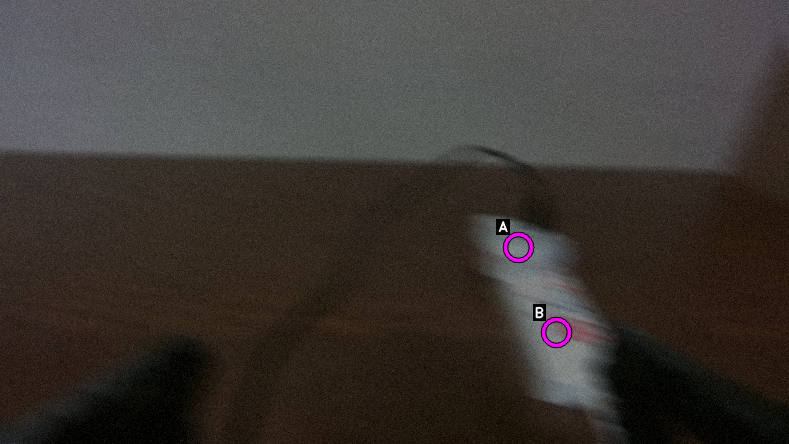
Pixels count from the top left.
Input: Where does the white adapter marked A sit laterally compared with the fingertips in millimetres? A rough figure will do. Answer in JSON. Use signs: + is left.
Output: {"left_mm": -106}
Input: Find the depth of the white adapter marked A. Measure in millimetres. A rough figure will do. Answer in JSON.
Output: {"result_mm": 339}
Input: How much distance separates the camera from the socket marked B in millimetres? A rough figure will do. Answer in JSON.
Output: {"result_mm": 298}
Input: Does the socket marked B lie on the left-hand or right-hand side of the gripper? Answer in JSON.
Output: {"result": "right"}
